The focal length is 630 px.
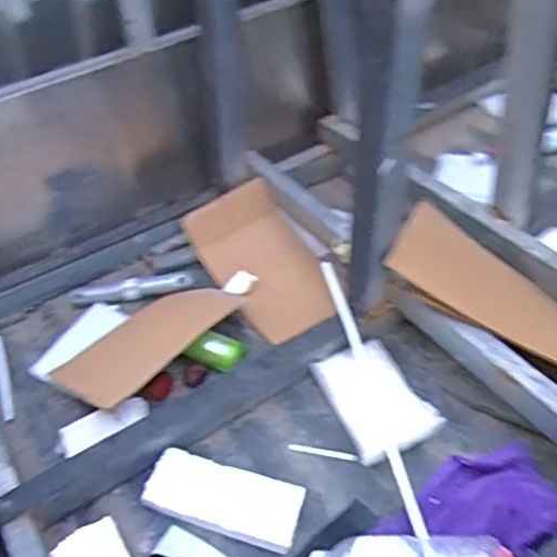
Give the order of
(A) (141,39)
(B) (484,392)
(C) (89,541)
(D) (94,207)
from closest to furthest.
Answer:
(C) (89,541), (B) (484,392), (A) (141,39), (D) (94,207)

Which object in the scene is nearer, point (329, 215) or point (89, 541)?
point (89, 541)

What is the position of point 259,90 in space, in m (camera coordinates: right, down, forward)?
(-0.039, -0.385, 1.279)

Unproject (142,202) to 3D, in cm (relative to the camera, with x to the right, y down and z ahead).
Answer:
(-27.1, -15.1, 124.5)

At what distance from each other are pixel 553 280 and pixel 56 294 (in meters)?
0.822

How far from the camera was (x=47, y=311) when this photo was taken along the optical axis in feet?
3.565

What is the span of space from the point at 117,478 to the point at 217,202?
0.510 meters

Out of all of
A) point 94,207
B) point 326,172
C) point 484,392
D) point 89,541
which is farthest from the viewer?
point 326,172

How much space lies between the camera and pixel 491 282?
3.575 feet

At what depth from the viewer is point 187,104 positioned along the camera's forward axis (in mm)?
1178

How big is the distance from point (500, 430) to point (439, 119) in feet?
2.443

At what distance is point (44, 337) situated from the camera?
3.468 ft

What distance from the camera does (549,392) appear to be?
0.792 metres

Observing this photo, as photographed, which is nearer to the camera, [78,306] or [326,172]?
[78,306]

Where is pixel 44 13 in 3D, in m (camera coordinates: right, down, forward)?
(-0.397, -0.448, 1.043)

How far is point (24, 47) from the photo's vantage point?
3.483 ft

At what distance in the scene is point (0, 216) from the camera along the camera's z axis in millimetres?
1091

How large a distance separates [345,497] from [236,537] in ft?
0.486

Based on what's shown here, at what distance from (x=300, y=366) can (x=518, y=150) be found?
45.5 cm

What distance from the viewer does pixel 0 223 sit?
1097mm

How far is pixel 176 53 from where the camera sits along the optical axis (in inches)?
42.93

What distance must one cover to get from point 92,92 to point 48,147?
0.401 ft

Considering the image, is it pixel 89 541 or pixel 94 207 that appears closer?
pixel 89 541
